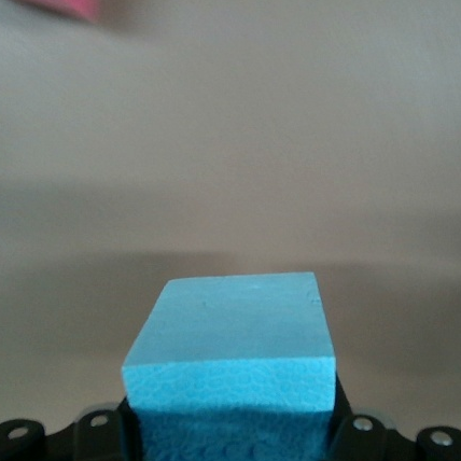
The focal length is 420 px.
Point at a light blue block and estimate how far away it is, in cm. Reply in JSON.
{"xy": [227, 372], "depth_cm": 11.4}
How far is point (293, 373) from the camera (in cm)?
11.4
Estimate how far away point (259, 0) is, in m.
0.231
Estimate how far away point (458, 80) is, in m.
0.242
